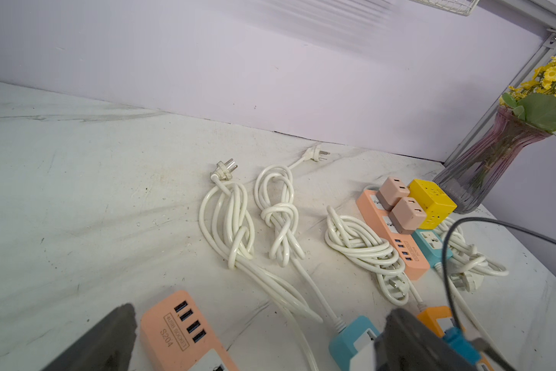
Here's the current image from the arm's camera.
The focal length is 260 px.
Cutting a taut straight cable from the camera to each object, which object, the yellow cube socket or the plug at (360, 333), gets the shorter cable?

The plug

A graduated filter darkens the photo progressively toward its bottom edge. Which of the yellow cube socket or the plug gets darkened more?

The plug

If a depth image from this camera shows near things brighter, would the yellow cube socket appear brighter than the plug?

No

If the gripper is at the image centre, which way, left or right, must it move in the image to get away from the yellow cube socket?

Left

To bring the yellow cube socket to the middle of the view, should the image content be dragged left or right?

Left

